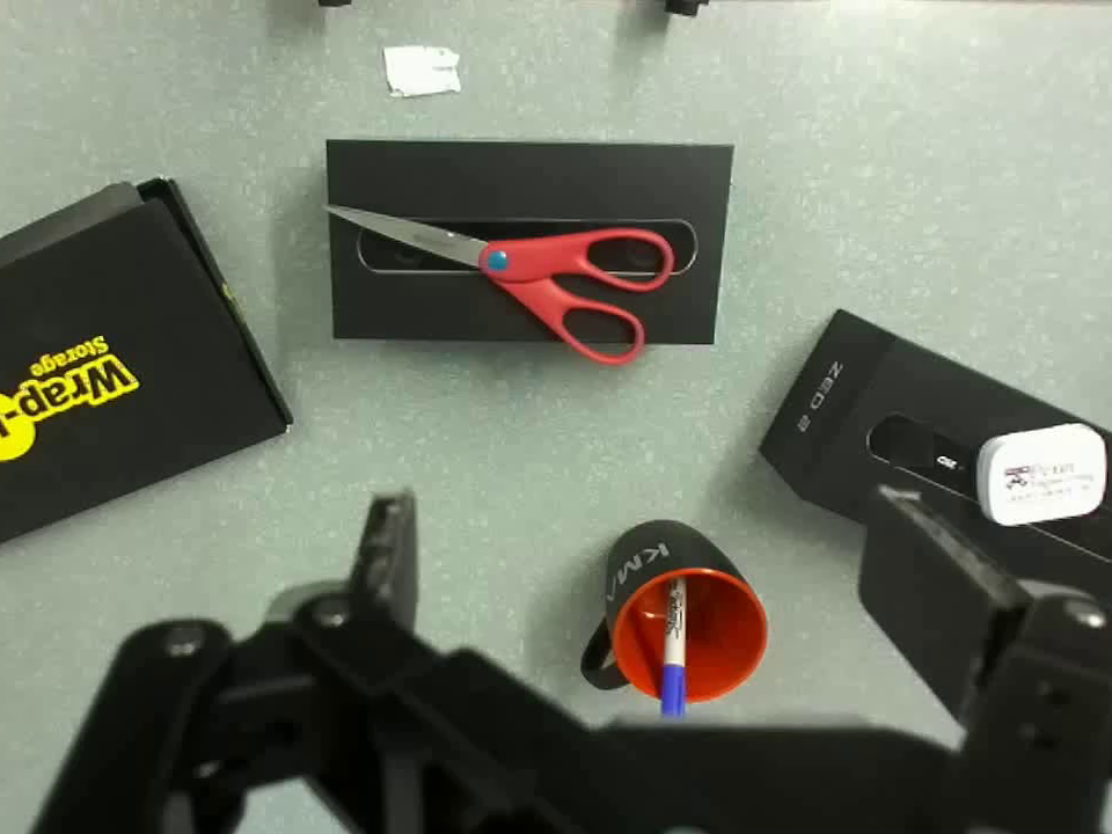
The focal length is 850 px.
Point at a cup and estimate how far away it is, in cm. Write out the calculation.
Location: (661, 551)
Opposite edges: (604, 596), (766, 637)
Size in the image = √((766 − 604)² + (637 − 596)²) = 167 px
Actual size ≈ 9.5 cm
Depth = focal length × actual size / size in the image = 850 × 9.5 / 167 = 48.4 cm
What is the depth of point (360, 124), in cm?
48.4
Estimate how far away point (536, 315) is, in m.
0.44
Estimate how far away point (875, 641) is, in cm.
58.0
